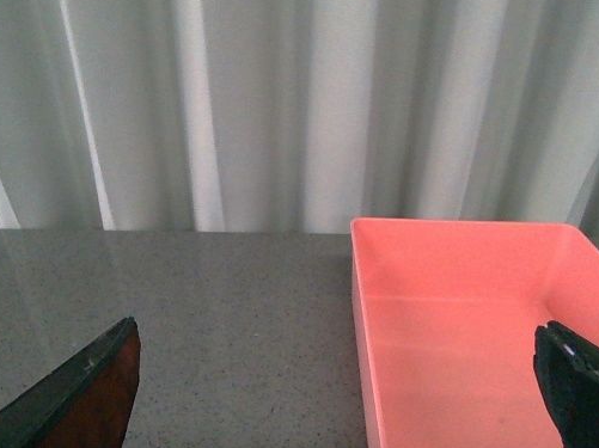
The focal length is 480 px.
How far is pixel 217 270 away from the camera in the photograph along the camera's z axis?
2.007ft

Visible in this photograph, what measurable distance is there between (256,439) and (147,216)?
41.6 cm

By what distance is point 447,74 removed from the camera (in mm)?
594

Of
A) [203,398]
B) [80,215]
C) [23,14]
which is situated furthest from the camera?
[80,215]

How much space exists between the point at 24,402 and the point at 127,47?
1.959 feet

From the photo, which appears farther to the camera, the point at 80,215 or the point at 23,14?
the point at 80,215

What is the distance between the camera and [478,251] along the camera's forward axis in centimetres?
51.9

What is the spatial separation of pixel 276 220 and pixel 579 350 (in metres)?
0.648

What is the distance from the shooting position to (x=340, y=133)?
623 mm

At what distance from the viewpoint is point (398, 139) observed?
67.1cm

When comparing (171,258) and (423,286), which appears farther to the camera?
(171,258)

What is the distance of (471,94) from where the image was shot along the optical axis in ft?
1.940

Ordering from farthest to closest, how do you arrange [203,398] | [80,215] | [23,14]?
1. [80,215]
2. [23,14]
3. [203,398]

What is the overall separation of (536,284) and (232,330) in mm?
347

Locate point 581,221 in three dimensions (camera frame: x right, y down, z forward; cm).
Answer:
(42.1, -0.3, 71.4)

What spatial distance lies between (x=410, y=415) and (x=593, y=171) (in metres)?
0.441

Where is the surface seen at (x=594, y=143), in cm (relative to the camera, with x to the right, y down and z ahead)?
(37.9, -10.3, 61.3)

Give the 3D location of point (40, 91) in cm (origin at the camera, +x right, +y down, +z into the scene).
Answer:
(-35.0, -17.9, 63.2)

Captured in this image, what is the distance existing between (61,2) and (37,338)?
37.6cm

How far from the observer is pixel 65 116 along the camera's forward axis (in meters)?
0.663

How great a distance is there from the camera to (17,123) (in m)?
0.630

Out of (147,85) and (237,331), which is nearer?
(237,331)

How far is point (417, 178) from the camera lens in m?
0.686
